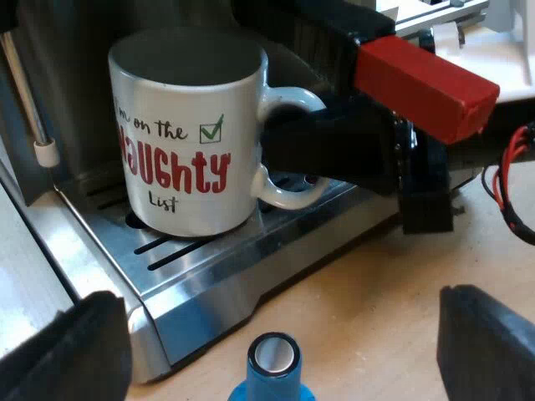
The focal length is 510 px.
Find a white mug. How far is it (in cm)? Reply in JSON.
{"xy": [188, 142], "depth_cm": 24.9}
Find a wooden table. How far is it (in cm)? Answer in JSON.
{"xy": [376, 276], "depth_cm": 35.6}
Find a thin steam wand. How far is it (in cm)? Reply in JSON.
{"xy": [33, 109], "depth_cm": 28.7}
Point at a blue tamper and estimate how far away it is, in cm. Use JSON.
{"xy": [273, 368], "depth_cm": 22.4}
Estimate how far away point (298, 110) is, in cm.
26.4
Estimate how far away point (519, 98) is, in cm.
22.3
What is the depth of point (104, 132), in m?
0.327
